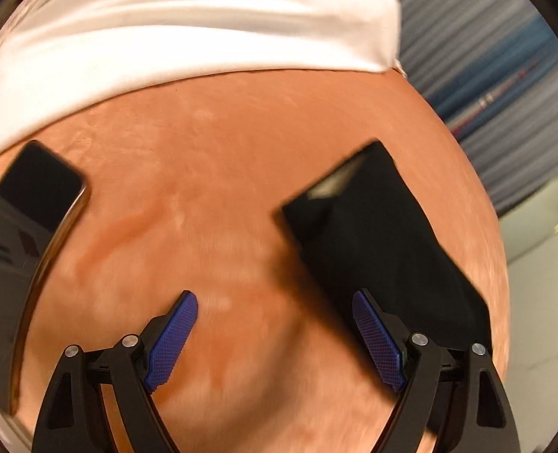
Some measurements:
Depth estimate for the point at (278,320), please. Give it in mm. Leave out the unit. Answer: 128
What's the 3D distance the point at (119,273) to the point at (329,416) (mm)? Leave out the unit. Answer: 156
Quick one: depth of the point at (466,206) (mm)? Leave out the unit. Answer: 488
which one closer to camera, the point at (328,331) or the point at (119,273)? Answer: point at (119,273)
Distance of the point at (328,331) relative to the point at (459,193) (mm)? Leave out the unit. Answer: 607
